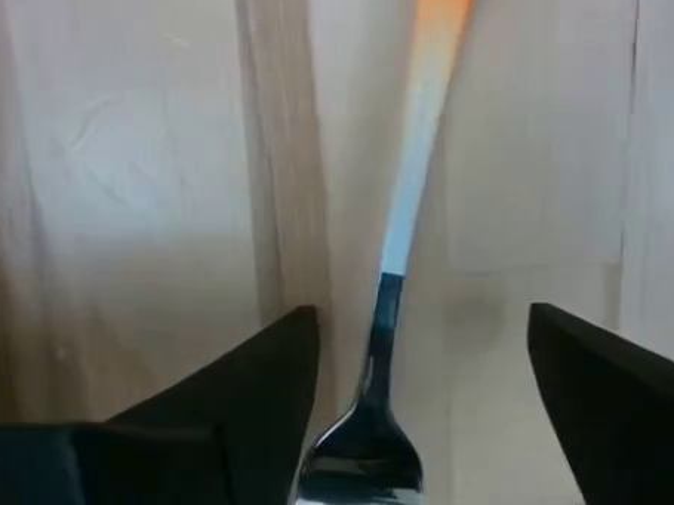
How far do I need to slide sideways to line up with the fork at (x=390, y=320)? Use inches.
0.3 inches left

